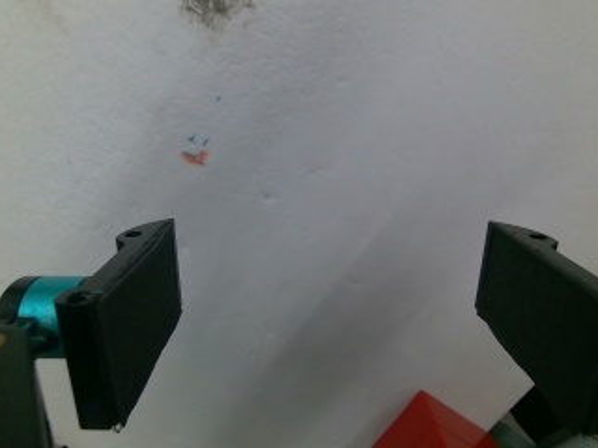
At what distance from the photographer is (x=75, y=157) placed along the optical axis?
0.485 ft

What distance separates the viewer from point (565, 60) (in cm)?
13.1

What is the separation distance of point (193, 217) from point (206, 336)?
0.046 m

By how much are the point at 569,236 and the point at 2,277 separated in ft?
0.691

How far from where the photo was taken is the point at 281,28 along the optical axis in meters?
0.136

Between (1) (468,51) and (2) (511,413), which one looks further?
(2) (511,413)

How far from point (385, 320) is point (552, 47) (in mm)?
105

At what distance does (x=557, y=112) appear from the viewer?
0.437 feet

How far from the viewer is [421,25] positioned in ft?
0.436

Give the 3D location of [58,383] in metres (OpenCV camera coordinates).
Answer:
(-0.098, 0.065, 0.162)

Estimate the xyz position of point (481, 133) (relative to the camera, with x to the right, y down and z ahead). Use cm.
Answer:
(6.1, -3.0, 13.6)

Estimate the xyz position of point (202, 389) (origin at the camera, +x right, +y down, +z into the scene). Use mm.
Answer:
(-38, 65, 157)

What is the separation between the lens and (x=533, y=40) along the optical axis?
0.131 m

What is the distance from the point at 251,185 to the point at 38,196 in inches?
3.25

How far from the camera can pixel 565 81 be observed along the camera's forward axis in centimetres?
13.2

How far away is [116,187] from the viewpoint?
0.487 feet

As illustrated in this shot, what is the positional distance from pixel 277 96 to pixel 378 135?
0.122 ft

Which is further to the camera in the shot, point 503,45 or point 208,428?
point 208,428

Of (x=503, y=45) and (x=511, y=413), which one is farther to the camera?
(x=511, y=413)

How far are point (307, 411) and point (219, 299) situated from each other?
0.055 meters

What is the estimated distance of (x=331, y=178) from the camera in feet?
0.465
